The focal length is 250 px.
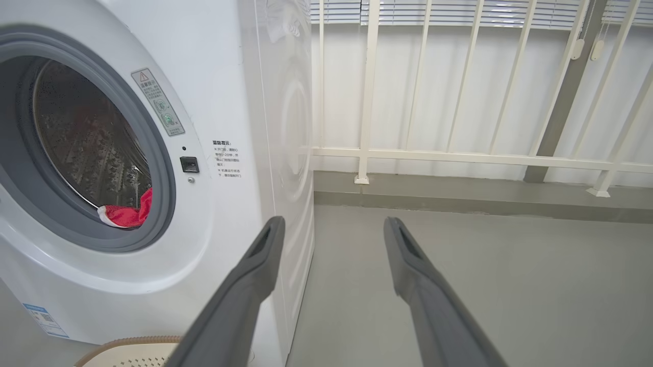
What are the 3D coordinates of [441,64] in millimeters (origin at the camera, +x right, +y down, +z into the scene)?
(554, -670, 1186)

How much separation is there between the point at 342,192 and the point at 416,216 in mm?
371

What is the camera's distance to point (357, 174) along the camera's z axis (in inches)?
57.30

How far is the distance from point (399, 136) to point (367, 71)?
0.398 meters

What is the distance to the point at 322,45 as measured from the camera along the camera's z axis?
45.96 inches

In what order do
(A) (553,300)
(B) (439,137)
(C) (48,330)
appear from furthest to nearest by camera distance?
(B) (439,137) > (A) (553,300) > (C) (48,330)

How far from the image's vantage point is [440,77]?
120.7 centimetres

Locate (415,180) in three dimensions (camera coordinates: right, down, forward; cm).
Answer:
(49.7, -13.5, 139.4)

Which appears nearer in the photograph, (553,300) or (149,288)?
(149,288)

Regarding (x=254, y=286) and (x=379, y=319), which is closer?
(x=254, y=286)

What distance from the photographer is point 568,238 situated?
3.309ft

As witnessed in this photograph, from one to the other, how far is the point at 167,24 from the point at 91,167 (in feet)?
1.977

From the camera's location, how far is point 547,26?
38.98 inches

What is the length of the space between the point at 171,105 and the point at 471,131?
139.1 cm

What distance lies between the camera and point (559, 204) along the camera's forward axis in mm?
1134

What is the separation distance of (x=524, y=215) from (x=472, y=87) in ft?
2.192

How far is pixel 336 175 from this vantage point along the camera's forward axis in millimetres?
1465

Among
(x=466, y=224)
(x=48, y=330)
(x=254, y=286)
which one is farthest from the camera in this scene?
(x=466, y=224)

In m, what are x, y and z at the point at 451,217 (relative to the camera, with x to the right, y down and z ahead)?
(0.589, 0.064, 1.172)

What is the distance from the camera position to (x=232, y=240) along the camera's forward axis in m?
0.371

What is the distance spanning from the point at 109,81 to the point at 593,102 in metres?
1.645

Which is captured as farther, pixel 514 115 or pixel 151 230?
pixel 514 115

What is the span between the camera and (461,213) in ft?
3.959
